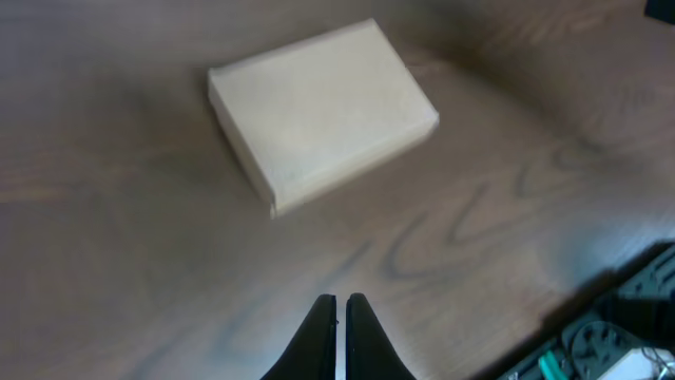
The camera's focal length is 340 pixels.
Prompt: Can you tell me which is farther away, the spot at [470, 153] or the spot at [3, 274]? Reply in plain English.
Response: Farther: the spot at [470, 153]

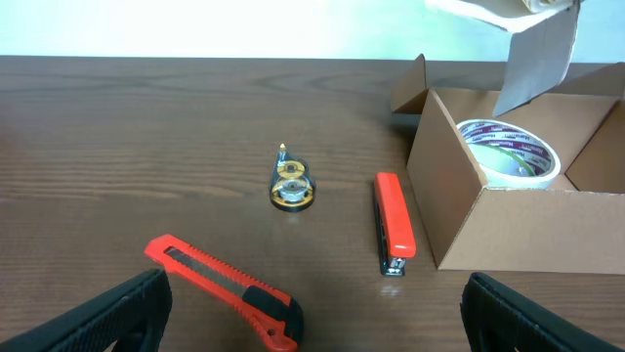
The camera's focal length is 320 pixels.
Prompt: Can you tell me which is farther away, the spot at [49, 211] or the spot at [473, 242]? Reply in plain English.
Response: Farther: the spot at [49, 211]

